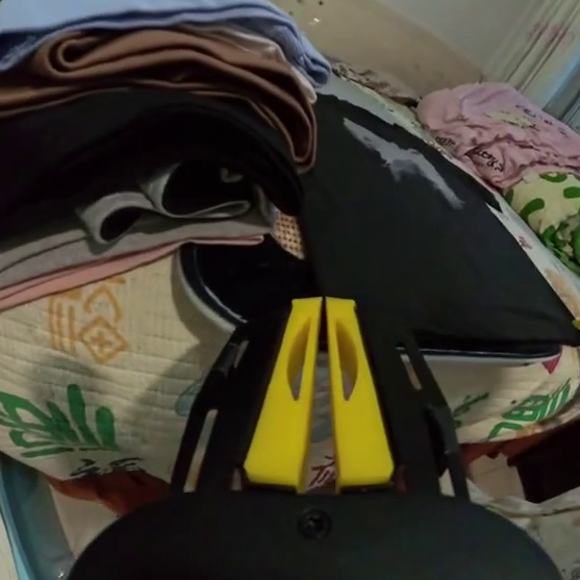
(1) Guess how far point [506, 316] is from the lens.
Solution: 38.2 centimeters.
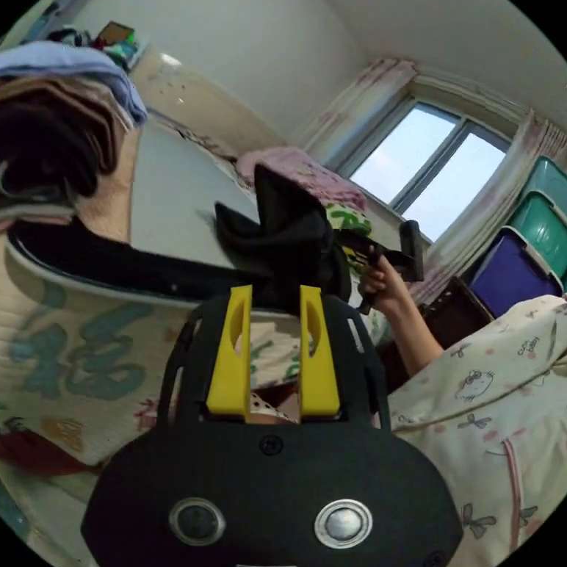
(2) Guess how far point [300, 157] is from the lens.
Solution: 208.0 centimeters.
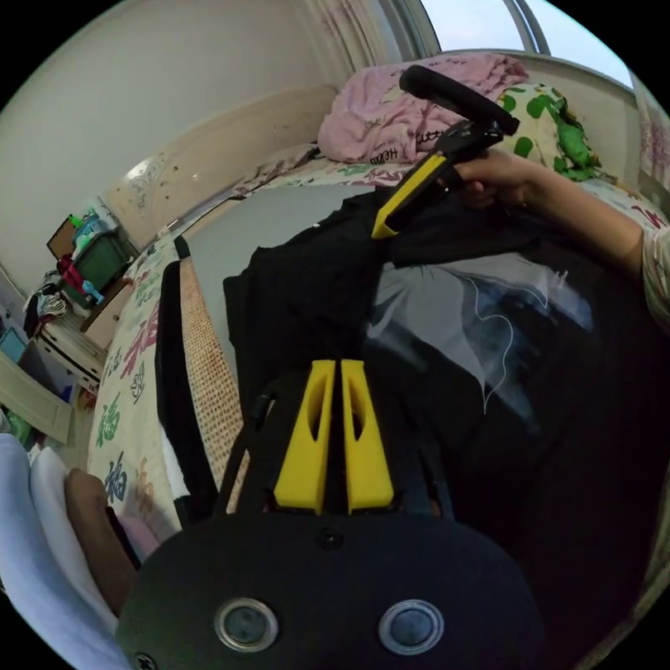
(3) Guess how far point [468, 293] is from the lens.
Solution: 28.5 centimeters.
